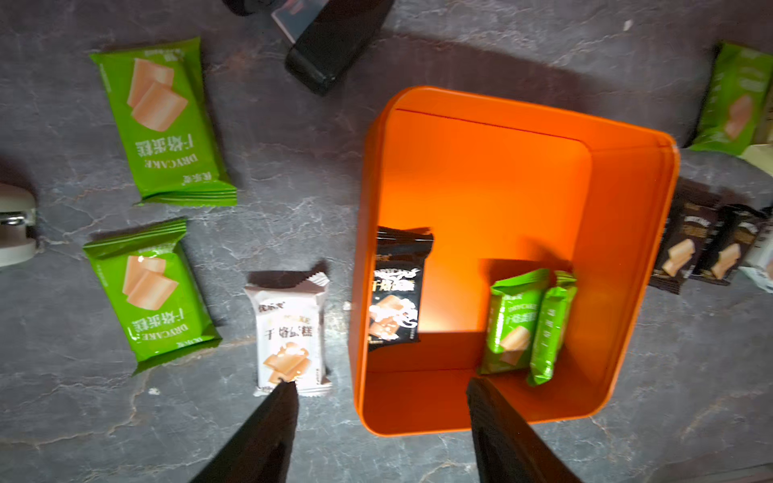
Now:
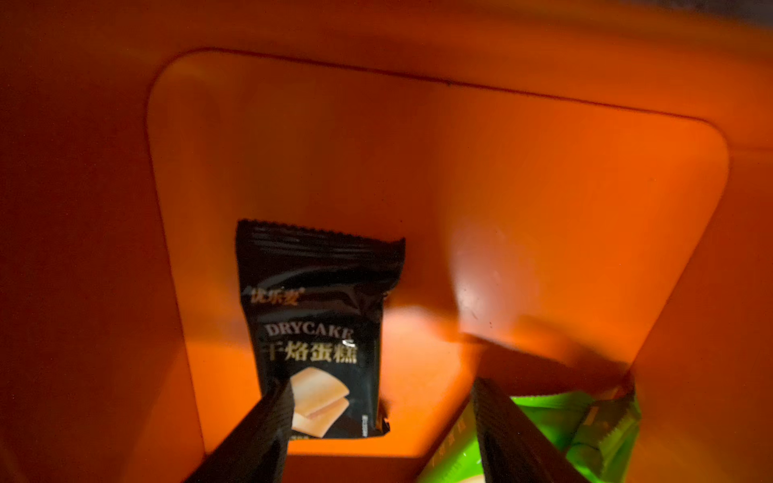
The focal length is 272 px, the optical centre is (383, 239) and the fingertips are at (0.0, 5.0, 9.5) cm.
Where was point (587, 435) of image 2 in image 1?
[551, 293]
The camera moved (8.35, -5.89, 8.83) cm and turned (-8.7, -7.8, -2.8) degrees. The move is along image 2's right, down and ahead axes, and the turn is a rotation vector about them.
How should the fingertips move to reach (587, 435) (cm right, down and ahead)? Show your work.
In image 1: (551, 293)
Lens distortion: small
Corrected for the turn = (551, 293) rotated by (8.7, 7.8, 2.8) degrees = (600, 264)
Parallax in y = 264 - 435 = -171 px
Pixels from centre = 264 - 239 = 25 px
Depth = (focal length · move down - pixels from centre · move ahead) / parallax = (272 · (-5.89) - 25 · 8.83) / (-171) = (-1602.08 - 220.75) / (-171) = -1822.83 / (-171) = 10.7 cm
Right of the camera ≈ 8.1 cm
Down from the camera ≈ 7.3 cm
Offset = (right, down, depth) - fingertips = (8.1, 7.3, 10.7) - (0.0, 5.0, 9.5) = (8.1, 2.3, 1.2) cm
Between the fingers? no
